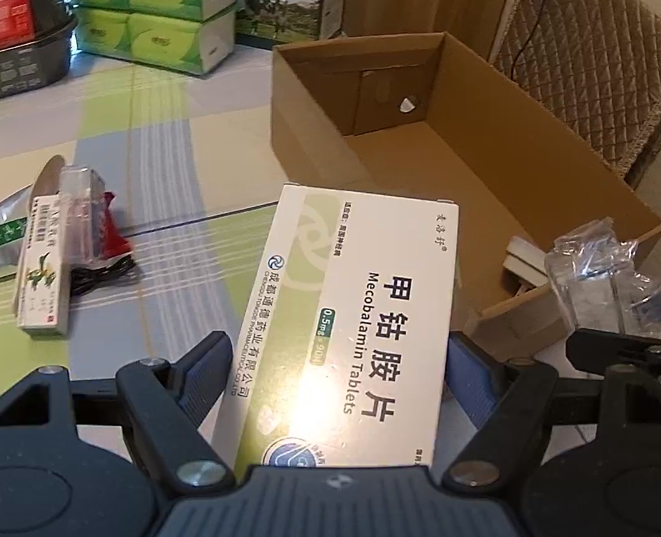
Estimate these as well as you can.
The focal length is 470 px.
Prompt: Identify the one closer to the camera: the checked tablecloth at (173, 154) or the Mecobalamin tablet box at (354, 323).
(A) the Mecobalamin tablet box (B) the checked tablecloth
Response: A

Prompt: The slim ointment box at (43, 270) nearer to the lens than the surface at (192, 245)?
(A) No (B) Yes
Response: B

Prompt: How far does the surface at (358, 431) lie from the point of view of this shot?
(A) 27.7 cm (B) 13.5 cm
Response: B

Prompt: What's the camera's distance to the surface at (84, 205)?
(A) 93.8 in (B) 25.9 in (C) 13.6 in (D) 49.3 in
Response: C

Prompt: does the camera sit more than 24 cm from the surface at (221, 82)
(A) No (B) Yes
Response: B

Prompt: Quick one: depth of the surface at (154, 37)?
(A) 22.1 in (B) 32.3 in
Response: A

